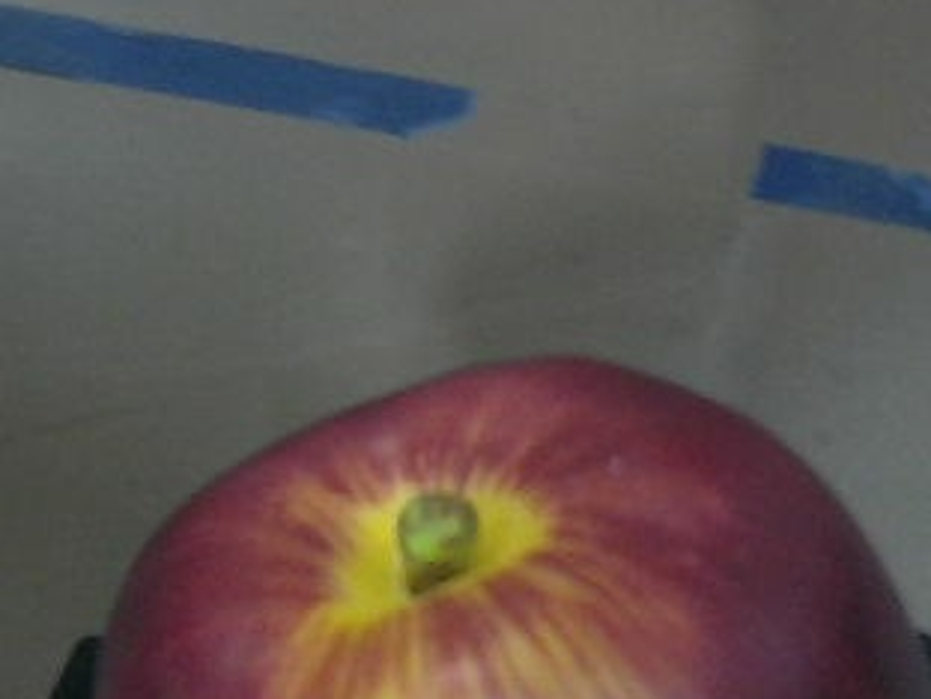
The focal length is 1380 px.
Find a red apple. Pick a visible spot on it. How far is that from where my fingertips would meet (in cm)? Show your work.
Where the fingertips would meet: pixel (497, 681), depth ~ 16.0 cm
Red apple: pixel (523, 628), depth ~ 11.3 cm
Ahead = object depth - fingertip depth = 11.3 - 16.0 = -4.7 cm
Right of the fingertips ~ -0.2 cm
Down from the fingertips ~ -2.1 cm
Straight-line distance = sqrt(ahead**2 + right**2 + down**2) = sqrt((-4.7)**2 + (-0.2)**2 + (-2.1)**2) = 5.2 cm
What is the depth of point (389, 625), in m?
0.115
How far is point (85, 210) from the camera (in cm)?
22.7
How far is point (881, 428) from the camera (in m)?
0.244
